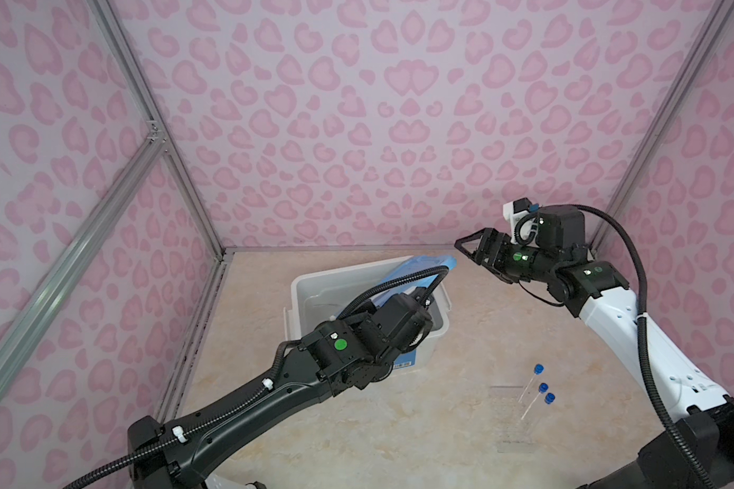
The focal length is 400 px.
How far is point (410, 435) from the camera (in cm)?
86.9
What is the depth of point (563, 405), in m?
0.91
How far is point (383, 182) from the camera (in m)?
1.09
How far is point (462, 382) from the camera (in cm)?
95.1
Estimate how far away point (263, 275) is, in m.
1.19
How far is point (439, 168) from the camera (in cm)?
105.8
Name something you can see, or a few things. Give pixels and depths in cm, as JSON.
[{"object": "clear test tube rack", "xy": [523, 438], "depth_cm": 85.8}, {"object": "diagonal aluminium frame bar", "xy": [100, 219], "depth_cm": 73.7}, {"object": "clear plastic pipette", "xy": [369, 398], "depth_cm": 92.3}]
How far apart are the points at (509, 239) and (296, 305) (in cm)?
47.8
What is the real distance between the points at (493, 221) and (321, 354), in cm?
87.4
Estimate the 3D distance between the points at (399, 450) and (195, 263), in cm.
78.2
